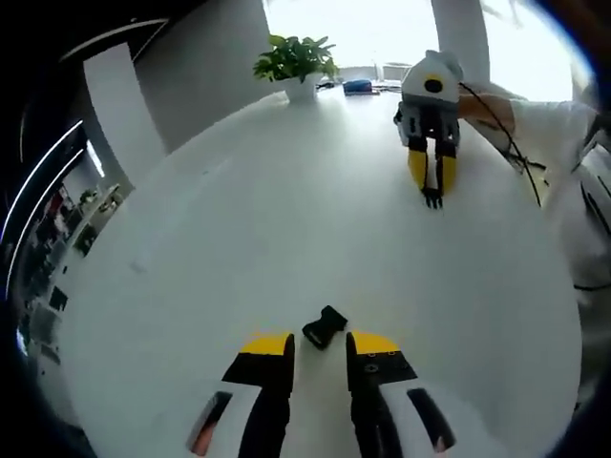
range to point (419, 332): 12.3 centimetres.
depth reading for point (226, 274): 19.5 centimetres.
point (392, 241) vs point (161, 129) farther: Point (161, 129).
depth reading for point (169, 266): 22.1 centimetres.
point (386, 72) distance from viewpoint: 131.2 centimetres.
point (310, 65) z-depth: 63.1 centimetres.
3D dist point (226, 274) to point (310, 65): 89.9 centimetres.
